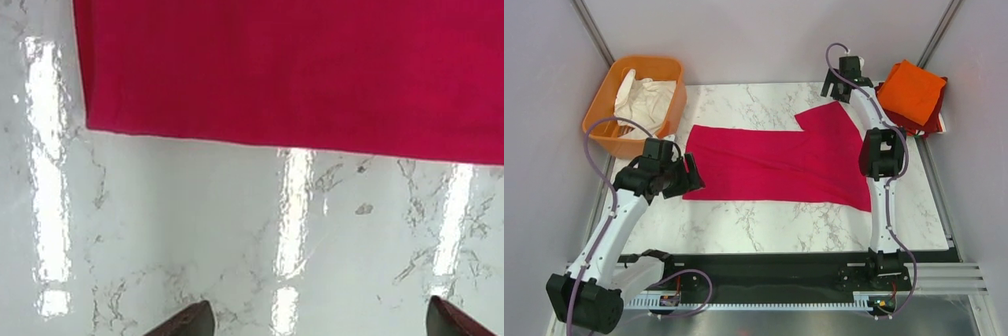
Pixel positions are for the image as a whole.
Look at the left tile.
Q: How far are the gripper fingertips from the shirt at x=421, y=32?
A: 19.1 cm
